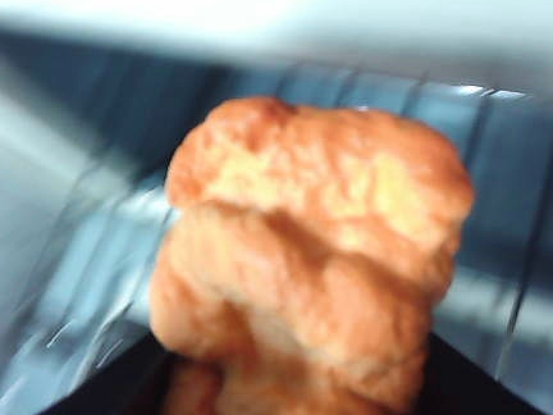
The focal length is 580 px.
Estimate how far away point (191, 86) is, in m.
0.27
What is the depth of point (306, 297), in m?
0.08
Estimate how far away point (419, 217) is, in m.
0.09
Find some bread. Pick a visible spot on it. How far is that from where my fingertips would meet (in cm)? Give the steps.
Where the fingertips would meet: at (291, 326), depth ≈ 12.3 cm
Bread: at (309, 293), depth ≈ 8.0 cm
Forward = object depth − fingertip depth = 8.0 − 12.3 = -4.3 cm
Right of the fingertips ≈ 0.2 cm
Down from the fingertips ≈ -1.5 cm
Distance = √(forward² + right² + down²) = √((-4.3)² + 0.2² + (-1.5)²) = 4.6 cm
